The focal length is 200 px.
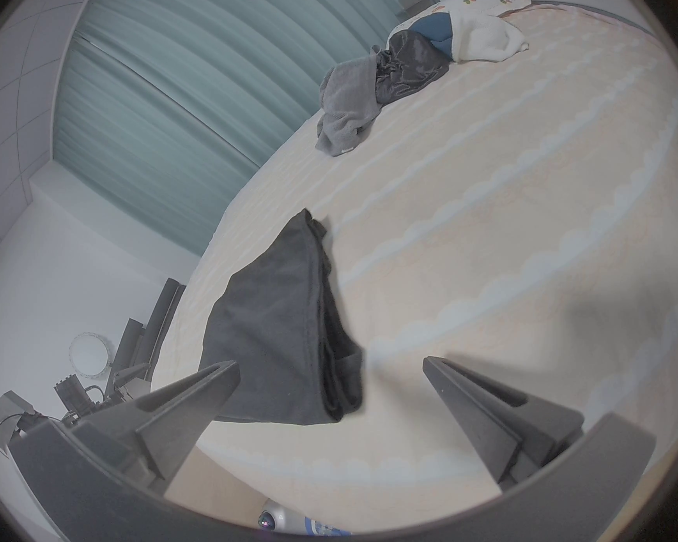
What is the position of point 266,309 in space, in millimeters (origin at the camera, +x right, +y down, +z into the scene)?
(-82, 45, 219)

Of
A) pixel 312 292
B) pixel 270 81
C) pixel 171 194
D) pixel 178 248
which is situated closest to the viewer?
pixel 312 292

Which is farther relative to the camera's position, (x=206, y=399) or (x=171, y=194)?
(x=171, y=194)

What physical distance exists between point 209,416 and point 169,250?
2.864m

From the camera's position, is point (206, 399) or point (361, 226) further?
point (361, 226)

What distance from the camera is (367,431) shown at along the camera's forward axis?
0.107 meters

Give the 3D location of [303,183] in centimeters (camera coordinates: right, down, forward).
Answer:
(-7.3, -18.3, 39.7)

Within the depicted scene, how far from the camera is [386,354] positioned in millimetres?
127

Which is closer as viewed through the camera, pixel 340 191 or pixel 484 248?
pixel 484 248

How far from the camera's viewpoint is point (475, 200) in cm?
13.3

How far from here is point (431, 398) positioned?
9.6 cm

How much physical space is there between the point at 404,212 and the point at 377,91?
340mm

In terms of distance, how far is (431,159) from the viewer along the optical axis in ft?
0.602

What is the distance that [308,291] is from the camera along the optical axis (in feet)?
0.621

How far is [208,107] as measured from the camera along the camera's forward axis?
3.397 ft

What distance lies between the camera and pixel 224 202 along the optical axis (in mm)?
1731

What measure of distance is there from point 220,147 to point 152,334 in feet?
6.627

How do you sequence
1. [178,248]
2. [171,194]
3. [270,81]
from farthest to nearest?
[178,248]
[171,194]
[270,81]

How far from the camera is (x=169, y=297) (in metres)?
1.898

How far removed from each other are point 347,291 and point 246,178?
1.805m

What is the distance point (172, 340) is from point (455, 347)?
94.2cm

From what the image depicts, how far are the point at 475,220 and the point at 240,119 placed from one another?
1.707 metres

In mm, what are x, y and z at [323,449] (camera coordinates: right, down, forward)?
(-9, 127, 115)
